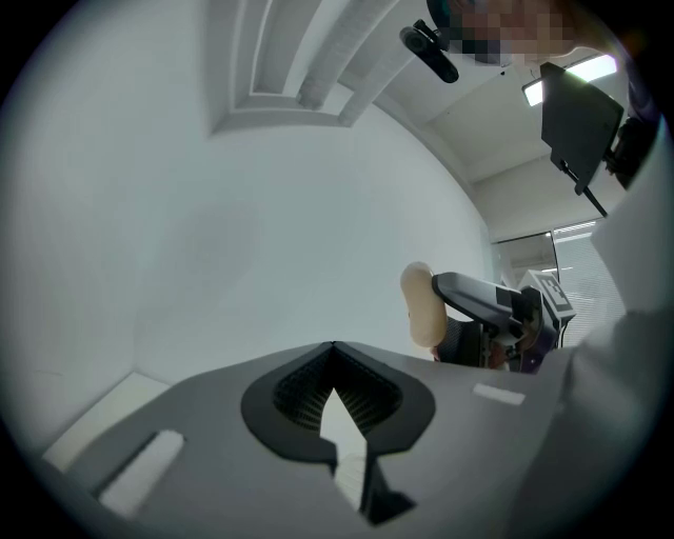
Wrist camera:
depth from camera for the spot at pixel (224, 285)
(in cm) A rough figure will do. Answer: ~36 cm
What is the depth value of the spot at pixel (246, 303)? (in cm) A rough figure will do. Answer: ~38 cm
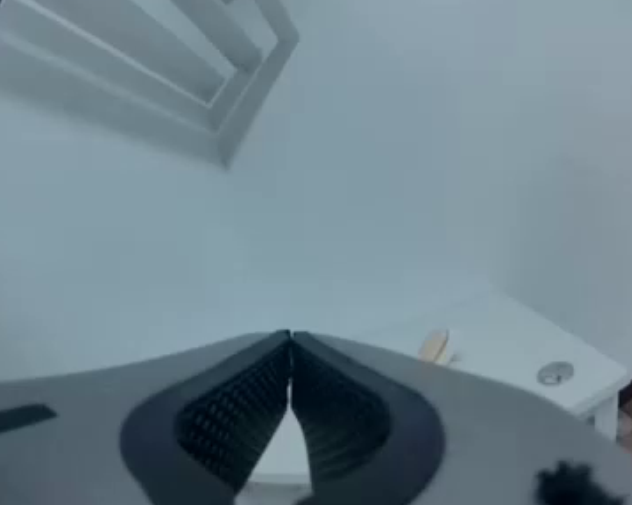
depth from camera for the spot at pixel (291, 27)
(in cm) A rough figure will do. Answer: ~79 cm
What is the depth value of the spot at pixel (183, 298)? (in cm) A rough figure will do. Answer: ~64 cm
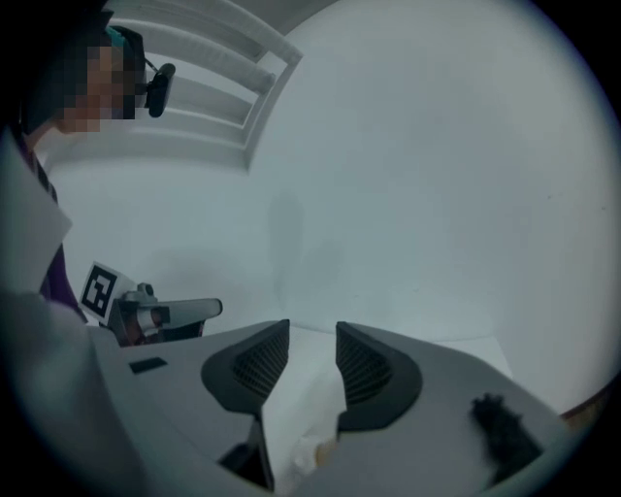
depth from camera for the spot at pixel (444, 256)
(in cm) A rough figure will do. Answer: ~26 cm
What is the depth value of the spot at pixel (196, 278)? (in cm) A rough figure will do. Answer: ~43 cm
